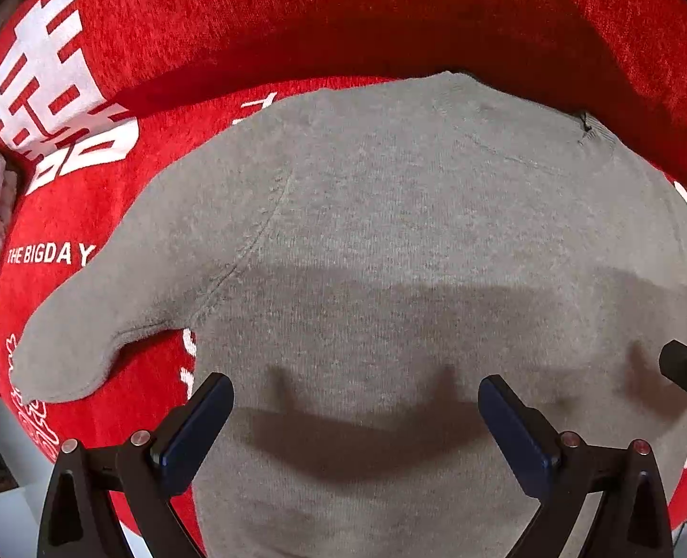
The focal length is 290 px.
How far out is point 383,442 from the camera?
128mm

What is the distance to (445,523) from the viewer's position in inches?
4.41

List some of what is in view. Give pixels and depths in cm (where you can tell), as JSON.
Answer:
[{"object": "bright red cover", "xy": [237, 28]}, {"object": "plain heather-grey shirt", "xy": [399, 233], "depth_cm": 14.7}]

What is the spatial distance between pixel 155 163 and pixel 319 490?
28.7 centimetres

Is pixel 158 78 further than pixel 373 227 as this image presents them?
Yes

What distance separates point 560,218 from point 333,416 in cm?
17.2

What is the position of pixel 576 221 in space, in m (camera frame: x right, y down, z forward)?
(0.143, -0.037, 0.137)

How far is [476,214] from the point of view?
0.478 feet

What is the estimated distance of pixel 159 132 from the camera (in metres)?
0.235

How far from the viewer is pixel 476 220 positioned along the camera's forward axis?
145 millimetres

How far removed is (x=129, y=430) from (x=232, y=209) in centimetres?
18.8

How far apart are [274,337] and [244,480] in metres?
0.085

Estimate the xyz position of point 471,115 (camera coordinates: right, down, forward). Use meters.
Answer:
(0.087, -0.114, 0.168)

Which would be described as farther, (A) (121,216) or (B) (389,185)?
(A) (121,216)

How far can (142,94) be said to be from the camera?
0.733 ft

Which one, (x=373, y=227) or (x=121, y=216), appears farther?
(x=121, y=216)

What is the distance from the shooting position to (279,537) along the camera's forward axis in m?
0.118

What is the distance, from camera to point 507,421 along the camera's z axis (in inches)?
3.15
